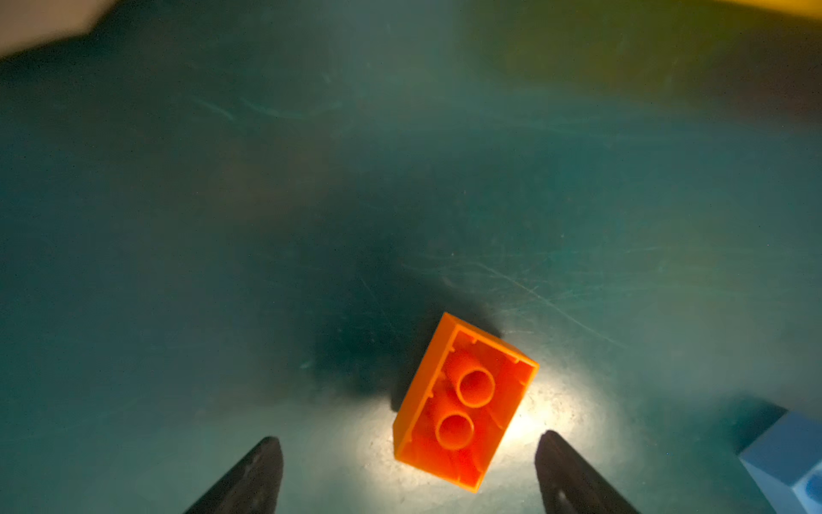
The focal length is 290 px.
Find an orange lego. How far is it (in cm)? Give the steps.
Pixel: (475, 373)
Opposite edges: (426, 471), (493, 336)
Size in the image = sqrt((493 - 426)^2 + (471 - 336)^2) = 151 px
Physical size ≈ 5.0 cm
Depth = focal length * physical size / size in the image = 290 * 5.0 / 151 = 9.6 cm
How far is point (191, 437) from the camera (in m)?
0.12
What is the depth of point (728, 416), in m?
0.13
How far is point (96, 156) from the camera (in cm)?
10.2
